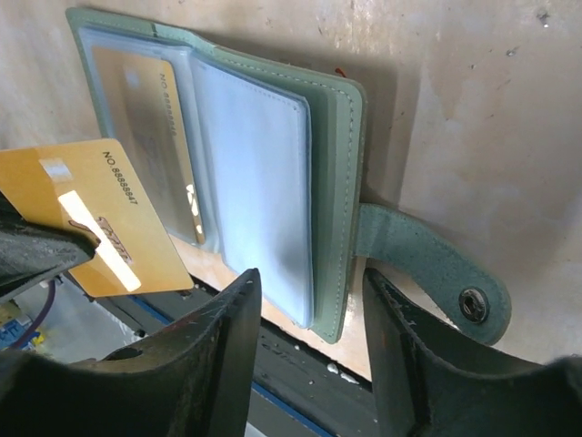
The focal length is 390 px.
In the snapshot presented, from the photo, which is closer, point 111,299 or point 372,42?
point 372,42

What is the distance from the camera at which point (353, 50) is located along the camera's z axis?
4.30 inches

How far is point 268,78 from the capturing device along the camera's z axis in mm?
120

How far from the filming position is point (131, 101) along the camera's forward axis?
18.0cm

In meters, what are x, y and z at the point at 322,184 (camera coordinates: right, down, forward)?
(0.010, -0.011, 0.124)

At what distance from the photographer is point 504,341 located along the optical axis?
4.81 inches

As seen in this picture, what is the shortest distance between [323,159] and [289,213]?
24 millimetres

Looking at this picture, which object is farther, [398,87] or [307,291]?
[307,291]

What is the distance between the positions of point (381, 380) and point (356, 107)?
70 mm

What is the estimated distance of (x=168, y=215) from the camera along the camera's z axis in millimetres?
205

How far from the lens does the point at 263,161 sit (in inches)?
5.23

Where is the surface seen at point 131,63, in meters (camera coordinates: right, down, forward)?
(-0.065, -0.064, 0.167)

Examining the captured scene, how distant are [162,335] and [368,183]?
0.243ft

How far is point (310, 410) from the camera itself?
0.751 feet

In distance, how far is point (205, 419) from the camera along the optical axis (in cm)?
6.8

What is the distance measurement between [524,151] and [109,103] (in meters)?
0.177

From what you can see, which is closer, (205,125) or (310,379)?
(205,125)
